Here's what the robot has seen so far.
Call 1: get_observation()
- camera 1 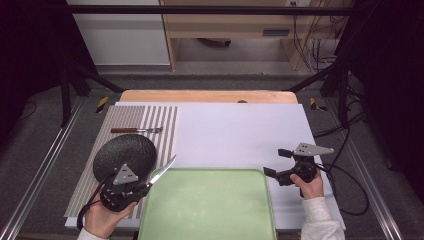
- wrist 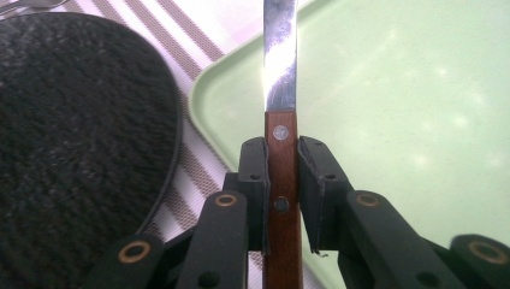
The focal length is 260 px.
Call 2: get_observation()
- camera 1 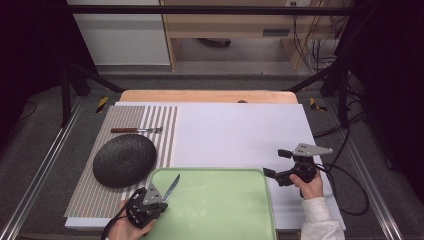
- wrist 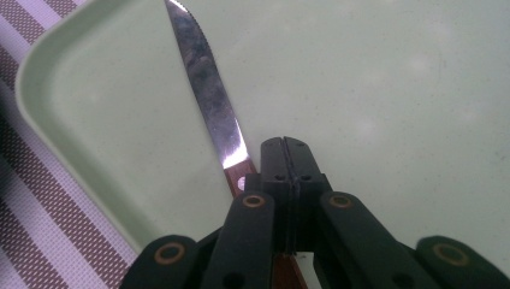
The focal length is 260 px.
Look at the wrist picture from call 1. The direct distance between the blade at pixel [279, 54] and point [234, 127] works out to 0.095 m.
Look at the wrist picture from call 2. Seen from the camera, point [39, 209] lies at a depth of 0.119 m.
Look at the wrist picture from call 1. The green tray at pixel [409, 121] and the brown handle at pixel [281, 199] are 0.147 m apart.
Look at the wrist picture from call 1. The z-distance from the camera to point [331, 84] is 0.199 m.
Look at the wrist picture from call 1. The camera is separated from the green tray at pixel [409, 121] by 0.188 m.
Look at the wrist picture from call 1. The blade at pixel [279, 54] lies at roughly 0.097 m from the camera.
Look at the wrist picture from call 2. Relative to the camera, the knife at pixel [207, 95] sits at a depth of 0.130 m.
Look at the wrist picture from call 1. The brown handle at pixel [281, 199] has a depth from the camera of 0.090 m.
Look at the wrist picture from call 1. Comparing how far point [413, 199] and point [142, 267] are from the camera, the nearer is point [142, 267].
